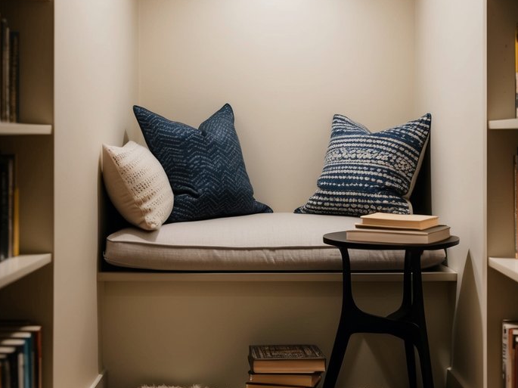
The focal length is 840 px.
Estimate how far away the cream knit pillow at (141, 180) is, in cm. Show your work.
Edges: (127, 142), (157, 230)
Real size ≈ 31.5 cm
Size in pixels = √((157 − 127)² + (230 − 142)²) = 93 px
Distance = focal length × real size ÷ size in pixels = 840 × 31.5 ÷ 93 = 284.5 cm
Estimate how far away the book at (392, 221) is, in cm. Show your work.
Edges: (360, 220), (439, 223)
Real size ≈ 23.8 cm
Size in pixels = √((439 − 360)² + (223 − 220)²) = 79 px
Distance = focal length × real size ÷ size in pixels = 840 × 23.8 ÷ 79 = 253.1 cm
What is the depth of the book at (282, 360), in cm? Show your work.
Edges: (247, 358), (325, 359)
Real size ≈ 24.2 cm
Size in pixels = √((325 − 247)² + (359 − 358)²) = 78 px
Distance = focal length × real size ÷ size in pixels = 840 × 24.2 ÷ 78 = 260.6 cm
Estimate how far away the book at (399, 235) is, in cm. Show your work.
Edges: (346, 238), (450, 234)
Real size ≈ 31.0 cm
Size in pixels = √((450 − 346)² + (238 − 234)²) = 104 px
Distance = focal length × real size ÷ size in pixels = 840 × 31.0 ÷ 104 = 250.4 cm
